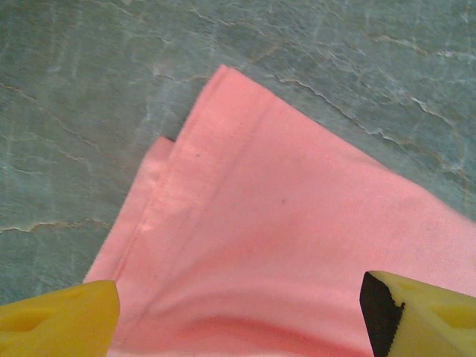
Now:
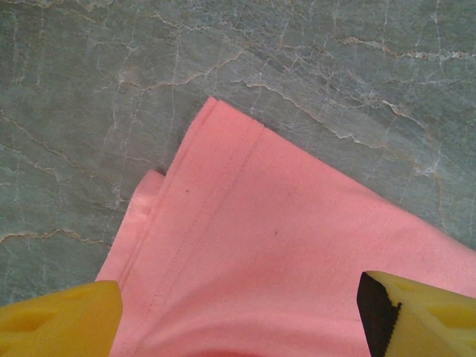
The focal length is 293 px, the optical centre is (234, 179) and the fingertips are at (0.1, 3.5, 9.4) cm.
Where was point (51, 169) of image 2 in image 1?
[83, 159]
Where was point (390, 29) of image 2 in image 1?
[421, 28]
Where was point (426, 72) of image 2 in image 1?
[455, 71]
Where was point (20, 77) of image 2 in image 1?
[56, 68]
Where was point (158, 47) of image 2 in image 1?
[193, 41]
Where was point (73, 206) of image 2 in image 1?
[103, 196]
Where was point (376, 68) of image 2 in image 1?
[407, 66]
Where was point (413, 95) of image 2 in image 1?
[442, 93]
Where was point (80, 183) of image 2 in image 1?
[111, 173]
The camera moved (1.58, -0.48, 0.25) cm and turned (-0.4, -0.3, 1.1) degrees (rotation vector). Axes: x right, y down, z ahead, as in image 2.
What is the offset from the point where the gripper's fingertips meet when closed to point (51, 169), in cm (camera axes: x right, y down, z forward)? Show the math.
Same point in image 1: (83, 159)
Lens distortion: small
With the camera's turn undone = (83, 159) rotated by (0.4, 0.3, -1.1) degrees = (84, 160)
Disparity in x = 84 - 51 = 33 px
Pixels from centre = 84 - 234 = -150 px
Depth = (focal length · move right - pixels from centre · move ahead) / disparity = (293 · 1.58 - (-150) · 0.25) / 33 = (462.94 - (-37.5)) / 33 = 500.44 / 33 = 15.2 cm
Right of the camera = (x - centre x) · depth / focal length = (51 - 234) · 15.2 / 293 = -9.5 cm
Down from the camera = (y - centre y) · depth / focal length = (169 - 179) · 15.2 / 293 = -0.5 cm
From the fingertips = (right, down, depth) - fingertips = (-9.5, -0.5, 15.2) - (0.1, 3.5, 9.4) = (-9.6, -4.0, 5.8) cm
Between the fingers? no
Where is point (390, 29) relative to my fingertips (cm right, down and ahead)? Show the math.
Same point in image 1: (421, 28)
Lens distortion: small
With the camera's turn undone = (421, 28) rotated by (0.4, 0.3, -1.1) degrees = (421, 21)
Disparity in x = 421 - 390 = 31 px
Pixels from centre = 421 - 234 = 187 px
Depth = (focal length · move right - pixels from centre · move ahead) / disparity = (293 · 1.58 - 187 · 0.25) / 31 = (462.94 - 46.75) / 31 = 416.19 / 31 = 13.4 cm
Right of the camera = (x - centre x) · depth / focal length = (390 - 234) · 13.4 / 293 = 7.1 cm
Down from the camera = (y - centre y) · depth / focal length = (29 - 179) · 13.4 / 293 = -6.9 cm
From the fingertips = (right, down, depth) - fingertips = (7.1, -6.9, 13.4) - (0.1, 3.5, 9.4) = (7.0, -10.4, 4.0) cm
Between the fingers? no
